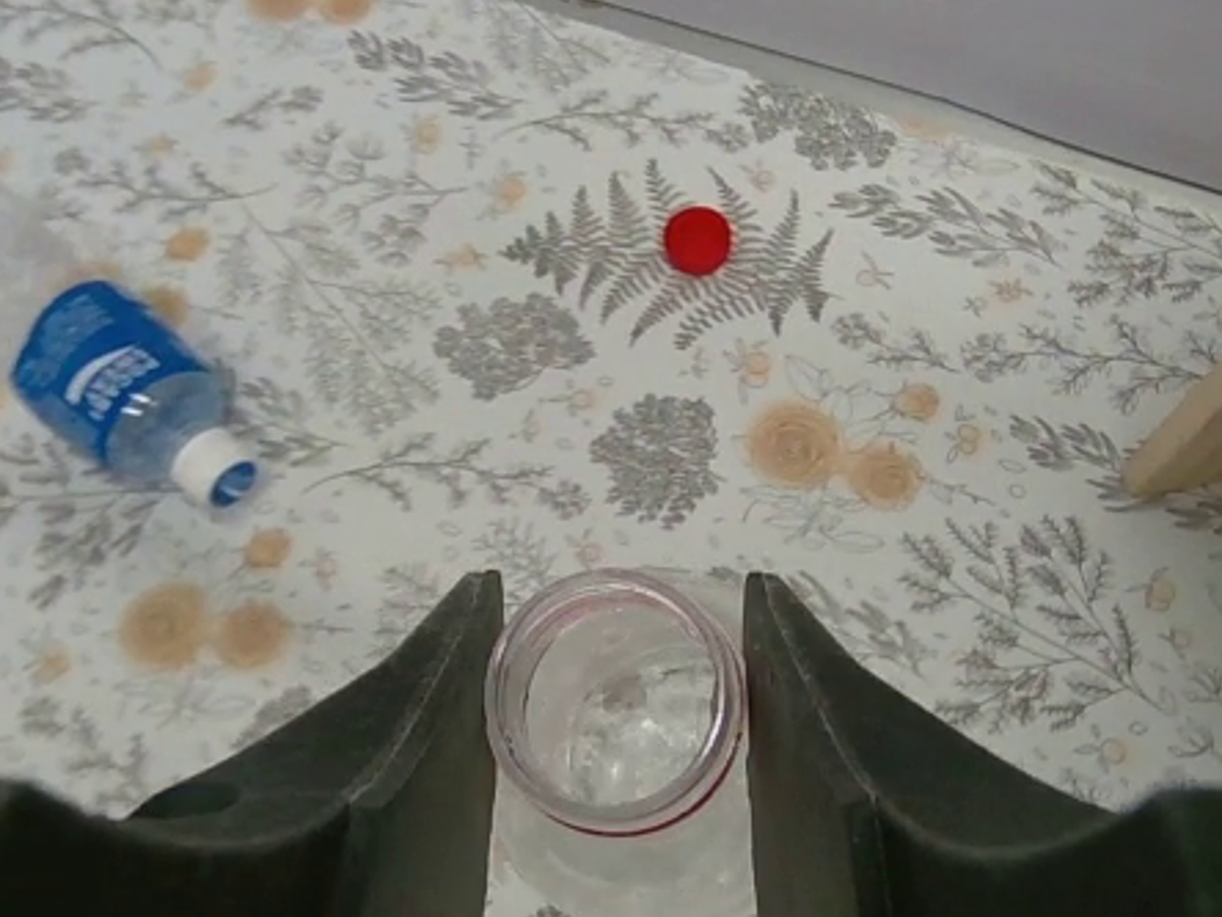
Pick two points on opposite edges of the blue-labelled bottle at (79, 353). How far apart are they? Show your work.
Actual size ≈ 6.5 cm
Opposite edges: (31, 406), (134, 295)
Size in pixels = √((134 - 31)² + (406 - 295)²) = 151 px
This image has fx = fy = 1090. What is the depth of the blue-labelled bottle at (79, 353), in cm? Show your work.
Distance from the camera = focal length × actual size / size in pixels = 1090 × 6.5 / 151 = 46.9 cm
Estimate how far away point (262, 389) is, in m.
0.511
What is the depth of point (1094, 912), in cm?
4.2
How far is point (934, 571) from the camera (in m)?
0.451
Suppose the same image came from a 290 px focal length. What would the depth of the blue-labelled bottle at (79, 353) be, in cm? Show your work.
Distance from the camera = focal length × actual size / size in pixels = 290 × 6.5 / 151 = 12.5 cm
